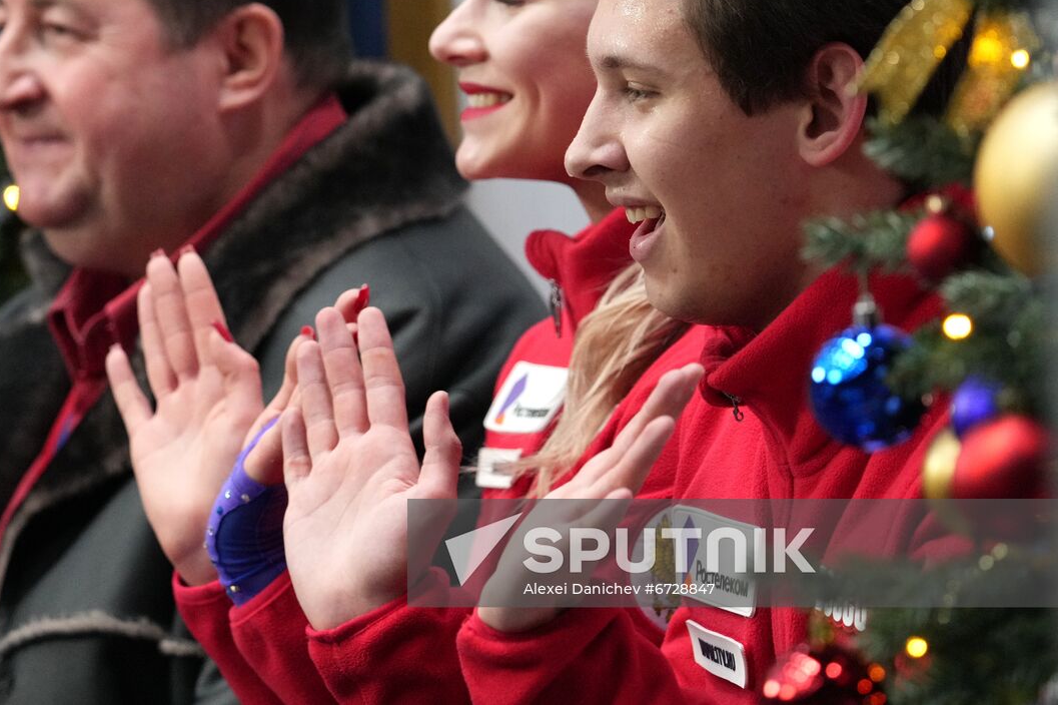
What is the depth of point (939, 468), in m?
3.878
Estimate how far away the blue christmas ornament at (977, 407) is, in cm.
383.4
